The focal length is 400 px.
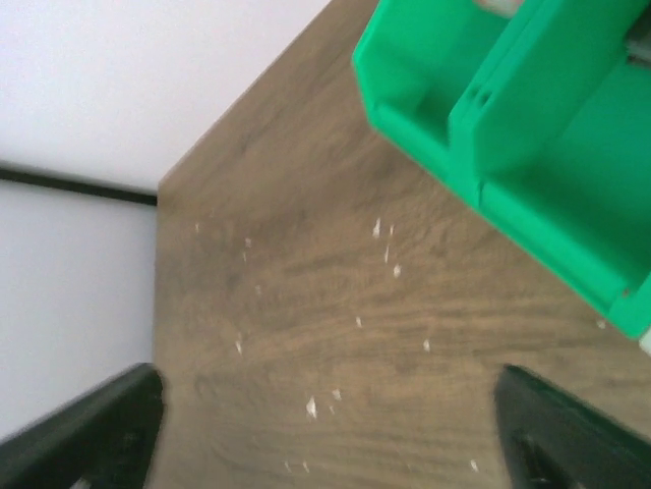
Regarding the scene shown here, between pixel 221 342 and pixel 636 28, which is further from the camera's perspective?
pixel 221 342

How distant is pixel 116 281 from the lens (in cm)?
82.9

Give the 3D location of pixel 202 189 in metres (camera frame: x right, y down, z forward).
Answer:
(-0.208, -0.094, 0.682)

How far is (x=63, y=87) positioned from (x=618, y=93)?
645mm

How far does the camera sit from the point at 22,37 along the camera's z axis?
467 mm

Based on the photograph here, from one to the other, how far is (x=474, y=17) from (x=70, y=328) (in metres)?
0.821

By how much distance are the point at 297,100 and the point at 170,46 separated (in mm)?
181

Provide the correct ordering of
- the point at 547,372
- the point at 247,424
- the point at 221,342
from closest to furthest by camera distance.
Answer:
the point at 547,372 < the point at 247,424 < the point at 221,342

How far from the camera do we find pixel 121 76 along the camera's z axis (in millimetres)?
546

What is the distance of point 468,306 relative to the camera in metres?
0.284

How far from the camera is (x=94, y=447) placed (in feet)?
0.226

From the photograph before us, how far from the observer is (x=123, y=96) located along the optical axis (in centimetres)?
58.6

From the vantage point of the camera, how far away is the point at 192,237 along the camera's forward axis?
69.0 centimetres

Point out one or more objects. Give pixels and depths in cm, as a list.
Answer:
- white wall [123, 71]: 53.8 cm
- black bar [71, 185]: 80.7 cm
- wooden table [286, 295]: 45.8 cm
- green bin [529, 143]: 23.8 cm

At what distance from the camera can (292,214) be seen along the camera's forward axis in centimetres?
46.7

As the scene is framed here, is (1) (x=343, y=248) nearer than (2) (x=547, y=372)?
No

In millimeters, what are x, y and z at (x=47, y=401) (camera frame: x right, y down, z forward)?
(-492, 280, 699)

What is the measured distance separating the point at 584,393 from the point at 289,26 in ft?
1.587
